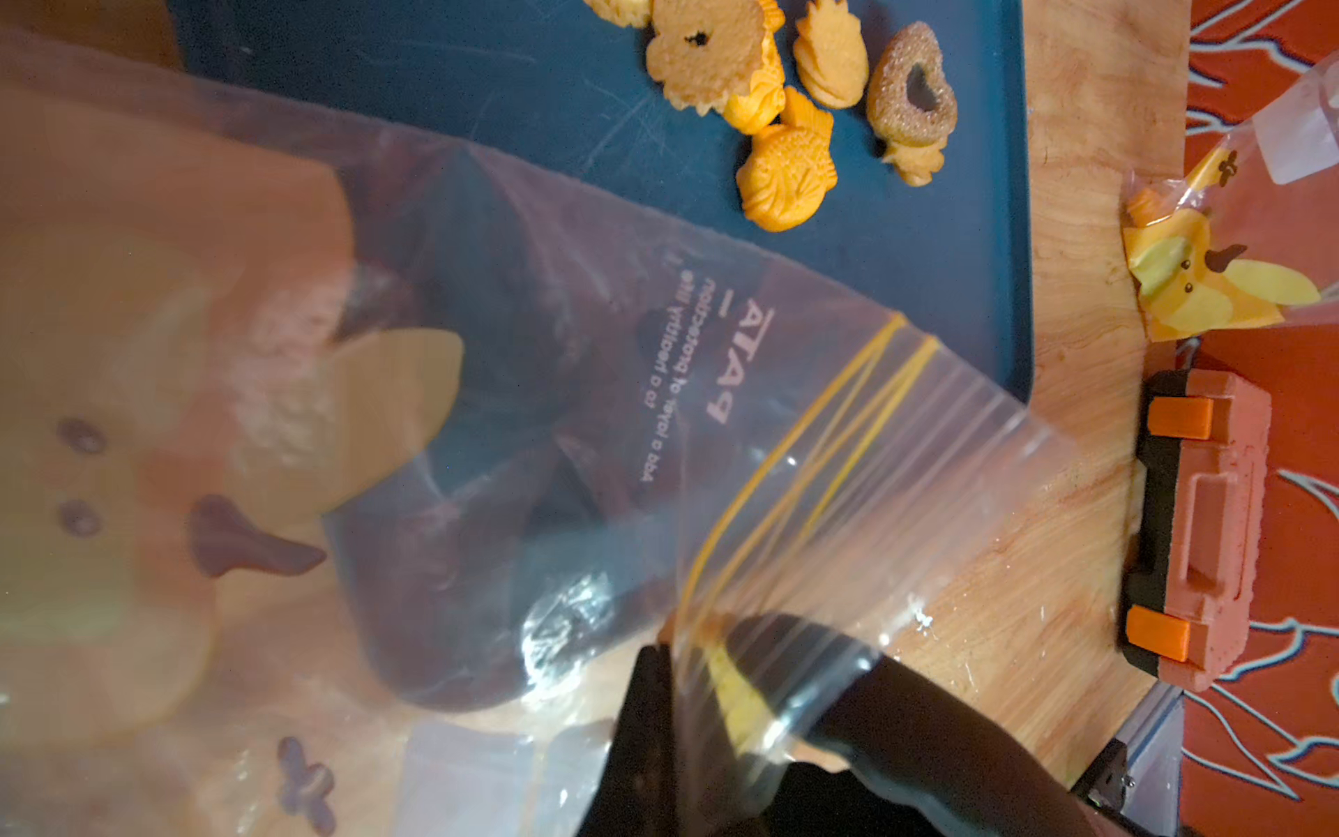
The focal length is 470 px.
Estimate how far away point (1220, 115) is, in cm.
50.7
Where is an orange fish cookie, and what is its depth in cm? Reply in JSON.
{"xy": [788, 176], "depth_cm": 18.4}
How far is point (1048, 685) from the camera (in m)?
0.386
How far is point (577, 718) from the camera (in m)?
0.163
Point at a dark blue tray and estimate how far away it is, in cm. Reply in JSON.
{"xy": [523, 77], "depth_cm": 14.8}
